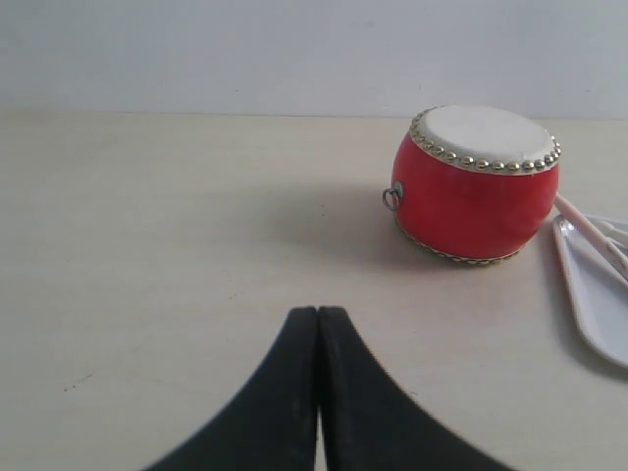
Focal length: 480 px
The spot at [72, 280] has a depth from the camera of 38 centimetres.
The spot at [77, 86] sits 63 centimetres from the camera.
Along the camera's viewing axis, the spot at [178, 442] is 28 centimetres out.
A string stretched from the spot at [77, 86] to the spot at [208, 246] would measure 35 centimetres.
